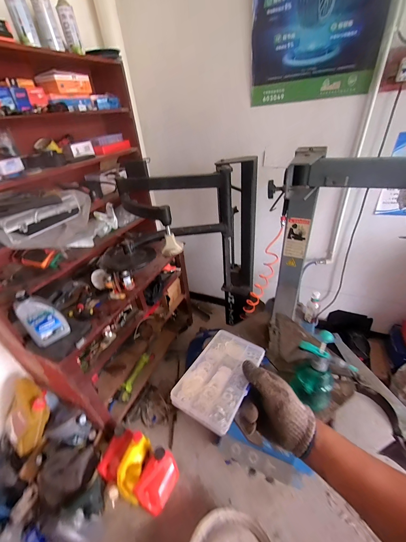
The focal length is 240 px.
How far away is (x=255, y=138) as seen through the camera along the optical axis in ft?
4.832

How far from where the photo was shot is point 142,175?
1186mm

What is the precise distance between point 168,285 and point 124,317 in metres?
0.438

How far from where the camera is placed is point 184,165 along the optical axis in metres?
2.024

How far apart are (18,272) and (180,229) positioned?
31.58 inches

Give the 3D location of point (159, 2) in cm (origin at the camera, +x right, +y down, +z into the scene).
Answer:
(-24.8, -152.6, 134.1)

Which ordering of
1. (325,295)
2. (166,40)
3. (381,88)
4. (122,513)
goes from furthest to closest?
(325,295) → (166,40) → (122,513) → (381,88)

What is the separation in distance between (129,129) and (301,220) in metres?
1.135

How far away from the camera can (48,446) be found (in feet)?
3.748

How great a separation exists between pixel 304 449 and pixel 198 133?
1.944 meters

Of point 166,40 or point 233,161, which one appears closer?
point 233,161

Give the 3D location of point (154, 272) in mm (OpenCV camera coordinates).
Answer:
(-304, 9, 1465)

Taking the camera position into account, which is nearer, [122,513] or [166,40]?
[122,513]

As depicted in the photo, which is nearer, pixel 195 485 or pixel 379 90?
pixel 379 90

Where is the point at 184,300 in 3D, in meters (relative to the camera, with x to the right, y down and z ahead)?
(-0.149, 0.240, 1.951)

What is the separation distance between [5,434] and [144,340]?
0.810 metres

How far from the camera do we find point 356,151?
127.2cm

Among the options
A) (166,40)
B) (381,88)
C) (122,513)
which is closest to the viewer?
(381,88)

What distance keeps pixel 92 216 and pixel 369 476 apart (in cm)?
145.0

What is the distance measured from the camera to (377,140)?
1.191 meters

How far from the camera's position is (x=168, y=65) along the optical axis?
61.74 inches

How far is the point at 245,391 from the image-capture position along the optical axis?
1.237 ft

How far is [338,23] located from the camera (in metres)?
1.038
